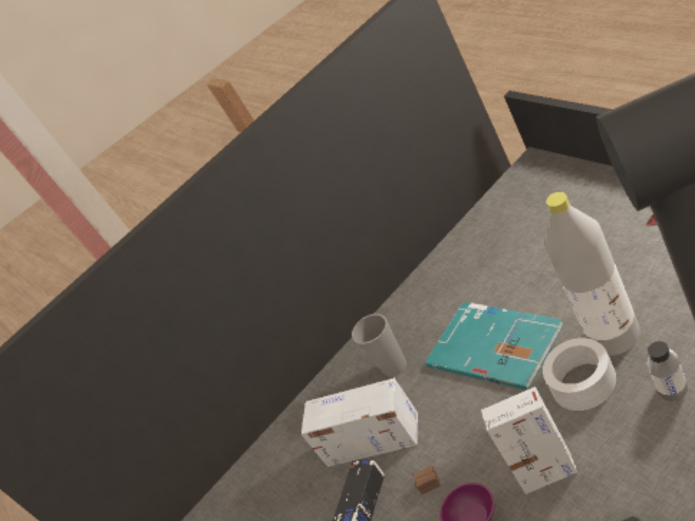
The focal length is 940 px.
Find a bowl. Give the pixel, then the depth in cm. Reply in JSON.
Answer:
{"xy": [467, 510], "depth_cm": 141.6}

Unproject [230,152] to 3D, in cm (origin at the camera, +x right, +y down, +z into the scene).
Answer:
(-20.5, -19.0, 167.9)

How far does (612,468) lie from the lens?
4.437 feet

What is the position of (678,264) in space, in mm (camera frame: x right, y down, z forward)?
(340, 5, 942)

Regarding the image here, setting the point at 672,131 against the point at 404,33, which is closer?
the point at 672,131

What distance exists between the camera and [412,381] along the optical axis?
166.1cm

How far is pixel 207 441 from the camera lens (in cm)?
181.6

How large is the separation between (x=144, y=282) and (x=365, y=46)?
604 mm

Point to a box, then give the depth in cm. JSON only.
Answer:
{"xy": [529, 441], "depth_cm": 131.9}

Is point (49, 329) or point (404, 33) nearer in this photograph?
point (49, 329)

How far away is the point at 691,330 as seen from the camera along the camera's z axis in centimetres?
145.6

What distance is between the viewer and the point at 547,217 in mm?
1800

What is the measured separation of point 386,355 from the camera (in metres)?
1.649

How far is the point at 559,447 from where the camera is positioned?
1334 millimetres

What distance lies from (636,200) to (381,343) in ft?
2.636

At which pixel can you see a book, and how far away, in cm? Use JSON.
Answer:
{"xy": [496, 345], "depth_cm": 161.0}

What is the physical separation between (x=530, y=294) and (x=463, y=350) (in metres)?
0.164

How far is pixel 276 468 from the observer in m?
1.665

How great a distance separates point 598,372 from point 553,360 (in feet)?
0.267
